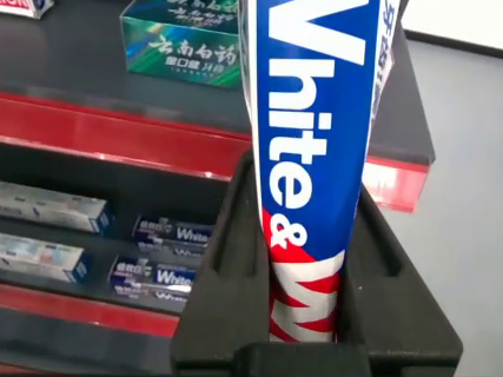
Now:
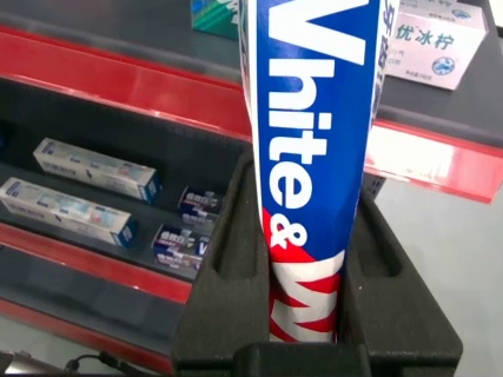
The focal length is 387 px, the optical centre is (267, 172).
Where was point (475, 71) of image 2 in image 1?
[391, 93]
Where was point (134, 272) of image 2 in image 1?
[92, 307]
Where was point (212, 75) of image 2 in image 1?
[155, 117]
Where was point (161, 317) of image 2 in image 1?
[125, 350]
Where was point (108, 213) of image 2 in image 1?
[60, 251]
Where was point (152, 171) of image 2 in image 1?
[103, 203]
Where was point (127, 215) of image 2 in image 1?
[80, 250]
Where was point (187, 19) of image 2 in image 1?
[122, 64]
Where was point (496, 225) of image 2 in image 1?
[442, 220]
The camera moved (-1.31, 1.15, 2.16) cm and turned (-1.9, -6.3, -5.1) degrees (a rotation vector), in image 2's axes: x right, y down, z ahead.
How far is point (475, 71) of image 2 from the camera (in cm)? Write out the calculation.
Match in image 1: (391, 93)
Lens distortion: small
Corrected for the turn = (391, 93) rotated by (1.9, 6.3, 5.1) degrees = (448, 90)
Shift in x = 448 - 475 = -27 px
Pixels from centre = 448 - 267 = 181 px
Depth = (focal length * move right - pixels from centre * move ahead) / shift = (387 * (-1.31) - 181 * 2.16) / (-27) = (-506.97 - 390.96) / (-27) = -897.93 / (-27) = 33.3 cm
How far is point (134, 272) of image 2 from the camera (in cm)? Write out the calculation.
Match in image 1: (92, 307)
Lens distortion: small
Corrected for the turn = (92, 307) rotated by (1.9, 6.3, 5.1) degrees = (132, 274)
Shift in x = 132 - 134 = -2 px, too small to triangulate
Depth by eye ~ 72.7 cm
